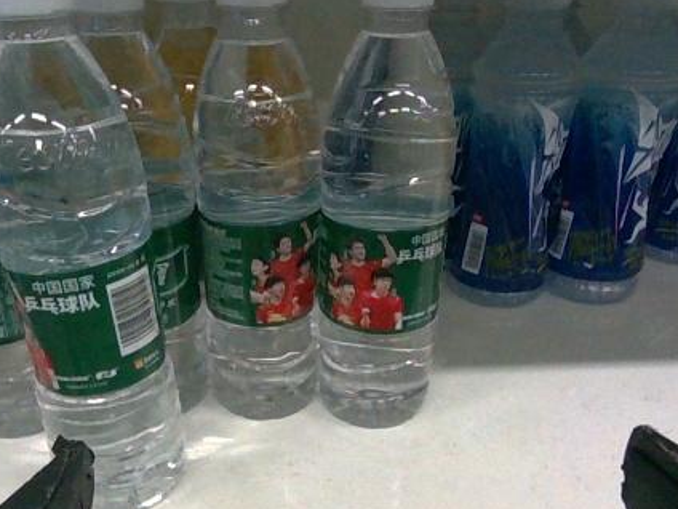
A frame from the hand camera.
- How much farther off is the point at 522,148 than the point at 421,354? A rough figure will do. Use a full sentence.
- From the viewpoint, the point at 522,148 is farther than the point at 421,354 by approximately 10 cm.
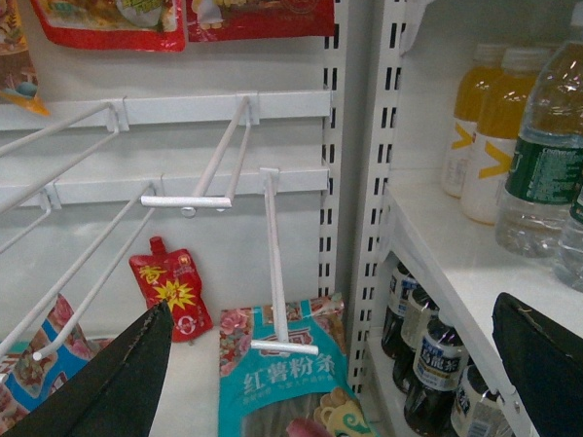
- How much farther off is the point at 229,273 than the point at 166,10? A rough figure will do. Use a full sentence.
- From the viewpoint, the point at 229,273 is farther than the point at 166,10 by approximately 21 cm.
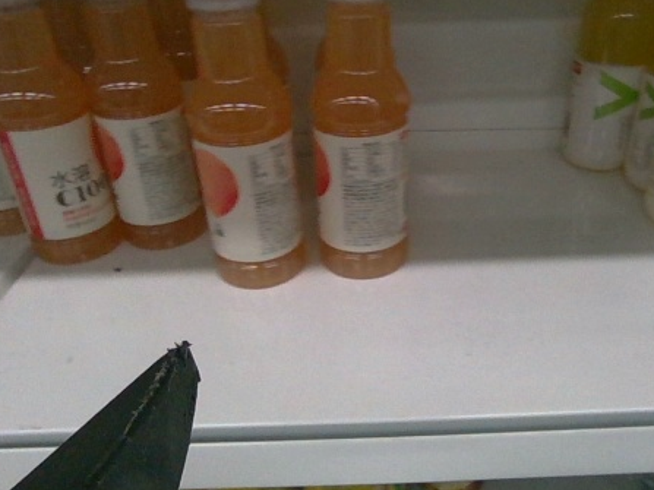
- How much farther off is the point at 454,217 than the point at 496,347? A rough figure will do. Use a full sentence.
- From the viewpoint, the point at 454,217 is farther than the point at 496,347 by approximately 13 cm.
